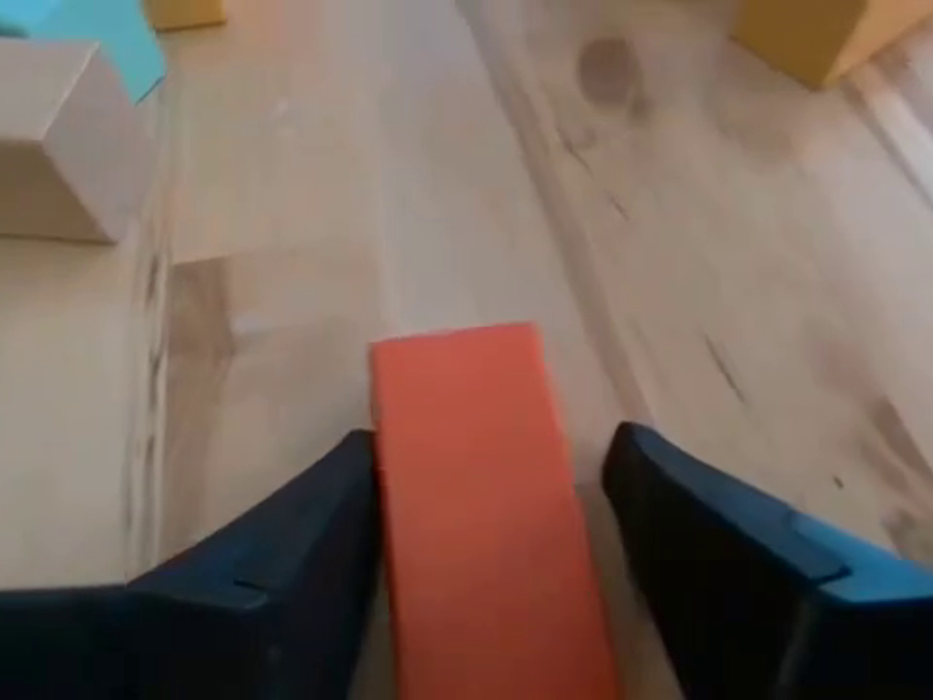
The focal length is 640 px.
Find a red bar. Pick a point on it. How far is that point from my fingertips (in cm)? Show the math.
Where the fingertips would meet: pixel (512, 460), depth ≈ 10.9 cm
Red bar: pixel (483, 510), depth ≈ 7.9 cm
Forward = object depth - fingertip depth = 7.9 - 10.9 = -3.0 cm
Right of the fingertips ≈ -0.7 cm
Down from the fingertips ≈ 0.1 cm
Straight-line distance = √(forward² + right² + down²) = √((-3.0)² + (-0.7)² + 0.1²) = 3.1 cm
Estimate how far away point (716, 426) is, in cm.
9.4
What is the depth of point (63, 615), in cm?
3.2
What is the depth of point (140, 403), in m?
0.097
